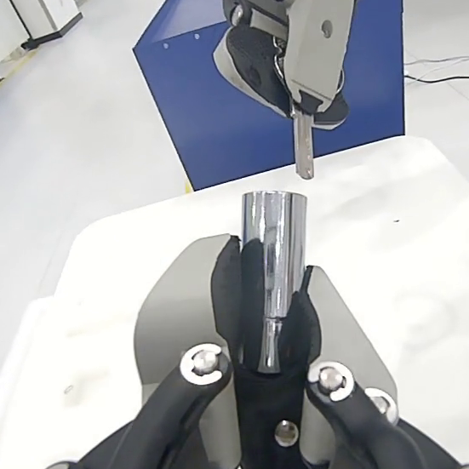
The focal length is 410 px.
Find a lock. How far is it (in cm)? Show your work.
Location: (271, 282)
Edge pixels: (274, 191), (274, 371)
Span in pixels = 371 − 191 = 180 px
Physical span ≈ 5.2 cm
Distance from the camera = focal length × physical span / span in pixels = 410 × 5.2 / 180 = 11.8 cm
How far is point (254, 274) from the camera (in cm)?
11.3
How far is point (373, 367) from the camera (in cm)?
9.6
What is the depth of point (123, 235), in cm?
64.6
